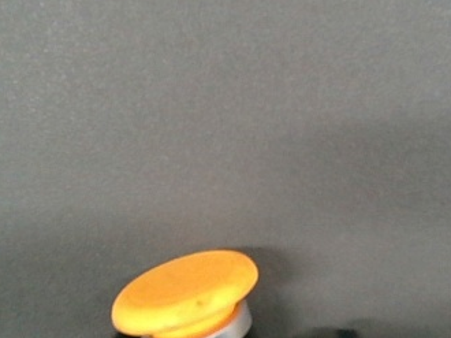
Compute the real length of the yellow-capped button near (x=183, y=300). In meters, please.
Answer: 0.040
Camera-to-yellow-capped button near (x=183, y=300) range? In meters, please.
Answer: 0.137
